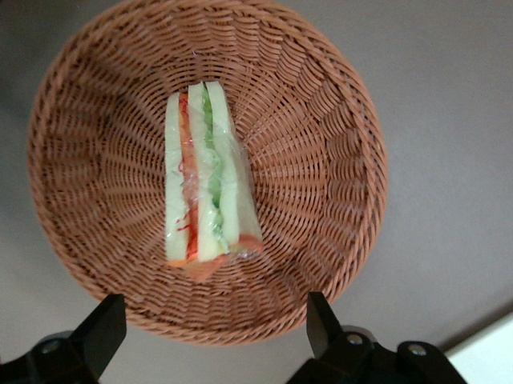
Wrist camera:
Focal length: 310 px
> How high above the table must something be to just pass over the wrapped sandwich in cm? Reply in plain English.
It reaches 13.8 cm.
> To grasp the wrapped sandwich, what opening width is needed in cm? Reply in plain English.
Close to 6.0 cm.
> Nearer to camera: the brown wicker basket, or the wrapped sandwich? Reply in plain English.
The wrapped sandwich sits closer.
